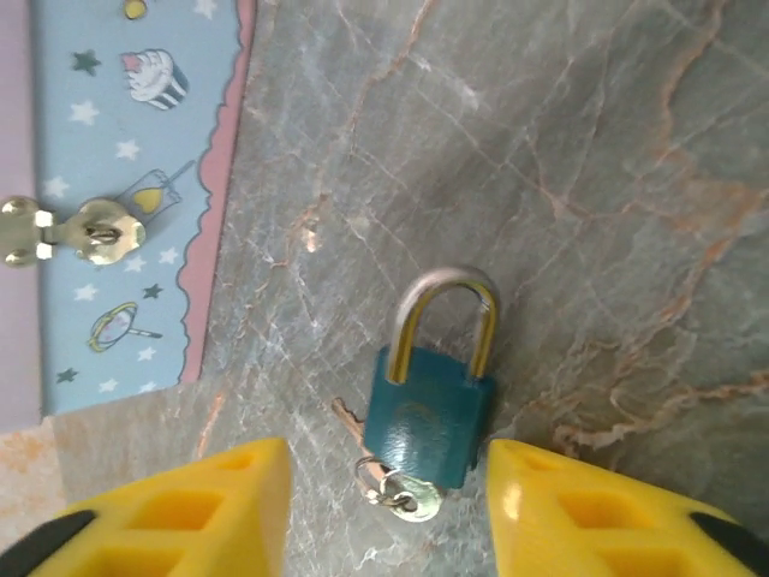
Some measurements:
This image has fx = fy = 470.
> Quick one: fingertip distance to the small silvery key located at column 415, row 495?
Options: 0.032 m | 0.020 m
0.020 m
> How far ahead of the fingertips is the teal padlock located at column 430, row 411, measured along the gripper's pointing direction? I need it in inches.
0.2 in
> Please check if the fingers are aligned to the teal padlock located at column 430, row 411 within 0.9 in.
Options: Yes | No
Yes
